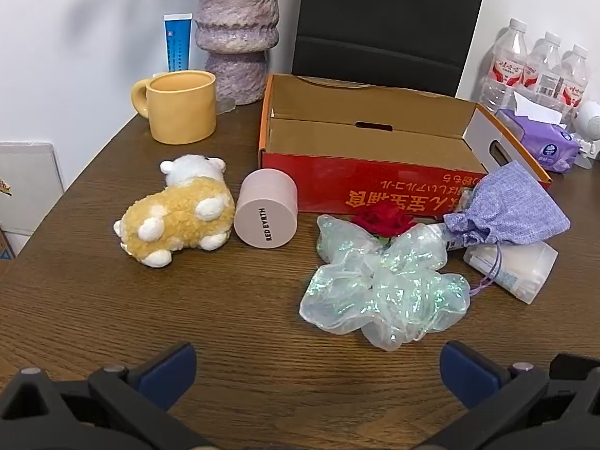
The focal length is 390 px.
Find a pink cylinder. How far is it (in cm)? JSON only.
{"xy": [266, 203], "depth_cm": 31.2}
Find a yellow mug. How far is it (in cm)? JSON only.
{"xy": [175, 103], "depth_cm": 42.7}
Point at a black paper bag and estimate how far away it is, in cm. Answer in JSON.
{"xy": [389, 8], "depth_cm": 45.1}
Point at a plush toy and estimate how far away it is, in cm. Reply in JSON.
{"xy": [192, 212], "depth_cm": 30.0}
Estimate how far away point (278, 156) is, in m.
0.34
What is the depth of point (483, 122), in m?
0.52
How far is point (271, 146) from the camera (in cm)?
47.7
